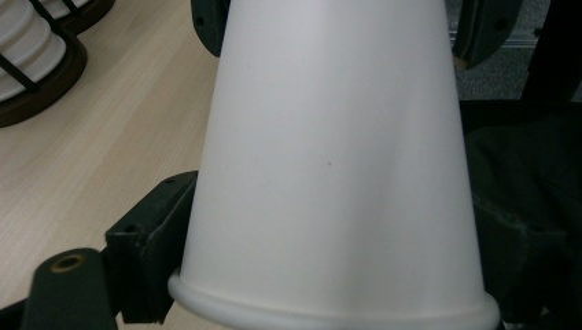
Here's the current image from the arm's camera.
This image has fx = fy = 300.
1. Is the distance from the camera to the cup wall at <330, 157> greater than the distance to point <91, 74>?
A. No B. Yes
A
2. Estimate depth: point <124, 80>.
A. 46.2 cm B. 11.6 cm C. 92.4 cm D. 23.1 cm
D
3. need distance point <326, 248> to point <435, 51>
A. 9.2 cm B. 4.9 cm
B
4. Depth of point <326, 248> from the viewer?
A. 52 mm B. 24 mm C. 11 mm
A
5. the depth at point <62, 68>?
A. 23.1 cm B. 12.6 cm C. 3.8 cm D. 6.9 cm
A
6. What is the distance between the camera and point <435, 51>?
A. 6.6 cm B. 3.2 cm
A
